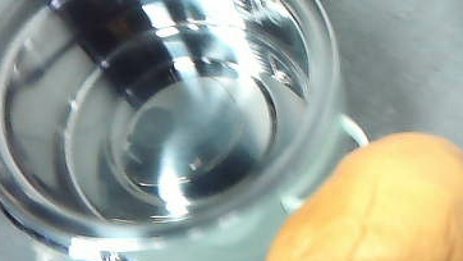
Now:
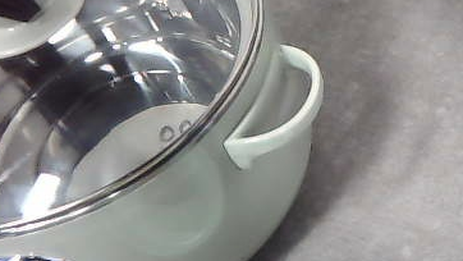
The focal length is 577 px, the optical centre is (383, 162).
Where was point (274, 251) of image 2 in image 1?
hidden
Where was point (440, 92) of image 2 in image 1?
[462, 137]
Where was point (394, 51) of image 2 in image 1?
[433, 83]
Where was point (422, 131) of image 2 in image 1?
hidden
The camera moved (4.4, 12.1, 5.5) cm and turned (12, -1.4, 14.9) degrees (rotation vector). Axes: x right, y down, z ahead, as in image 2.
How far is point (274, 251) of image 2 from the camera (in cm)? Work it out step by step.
Match in image 1: hidden, so can't triangulate
Depth by eye ≈ 39.4 cm
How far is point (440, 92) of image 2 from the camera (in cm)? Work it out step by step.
Match in image 1: (462, 137)
Lens distortion: small
With the camera's turn undone = (462, 137) rotated by (-12, 1.4, -14.9) degrees = (484, 236)
Parallax in y = 236 - 92 = 144 px
Pixels from centre = 236 - 162 = 74 px
Depth = (focal length × move down - pixels from centre × move ahead) / parallax = (577 × 12.1 - 74 × 5.5) / 144 = (6981.7 - 407) / 144 = 6574.7 / 144 = 45.7 cm
